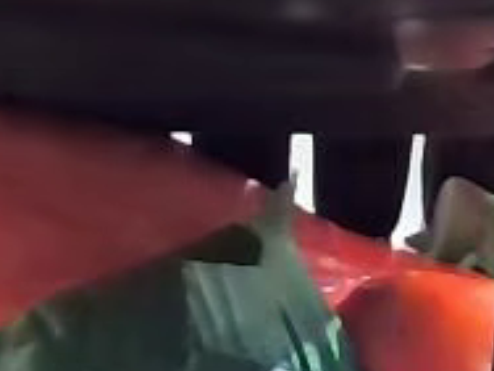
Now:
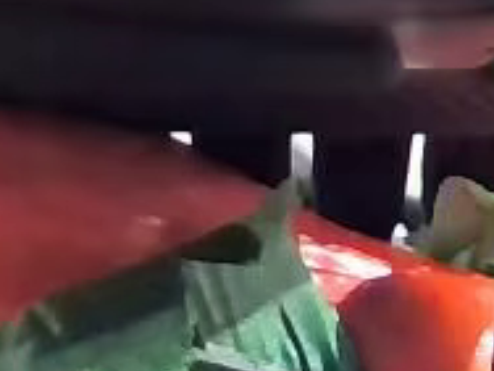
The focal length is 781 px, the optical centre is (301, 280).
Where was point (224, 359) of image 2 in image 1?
moved
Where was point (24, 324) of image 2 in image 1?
on the gripper
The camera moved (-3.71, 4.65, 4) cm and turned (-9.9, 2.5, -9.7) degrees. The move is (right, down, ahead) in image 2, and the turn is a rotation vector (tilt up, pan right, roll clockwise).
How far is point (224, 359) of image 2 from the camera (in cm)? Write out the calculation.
Same point in image 1: it moved, so can't triangulate
Depth ≈ 7.5 cm
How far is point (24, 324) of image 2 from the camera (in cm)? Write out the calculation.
Same point in image 1: it moves with the camera, so can't triangulate
Depth ≈ 7.2 cm
